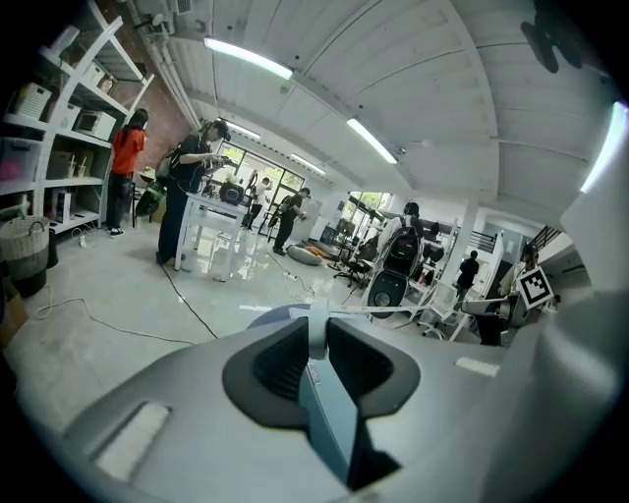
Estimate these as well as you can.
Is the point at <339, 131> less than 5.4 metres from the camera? Yes.
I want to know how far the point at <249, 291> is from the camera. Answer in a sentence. From the look of it, the point at <249, 291> is 1.48 metres from the camera.
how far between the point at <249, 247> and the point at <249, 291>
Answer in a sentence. Measured in 3D, the distance from the point at <249, 247> to the point at <249, 291> is 1.50 metres.
